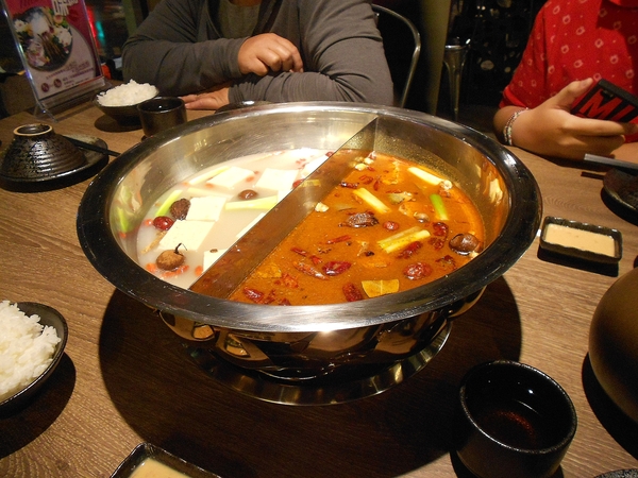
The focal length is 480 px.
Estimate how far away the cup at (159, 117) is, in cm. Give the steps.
Edges: (140, 121), (185, 105)
Physical size ~ 8.5 cm
Apparent size = sqrt((185 - 140)**2 + (121 - 105)**2) = 48 px
Distance from the camera = focal length * physical size / apparent size = 480 * 8.5 / 48 = 85.0 cm
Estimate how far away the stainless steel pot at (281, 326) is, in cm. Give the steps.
Edges: (76, 234), (537, 234)
Physical size ~ 44.2 cm
Apparent size = 537 - 76 = 461 px
Distance from the camera = focal length * physical size / apparent size = 480 * 44.2 / 461 = 46.0 cm
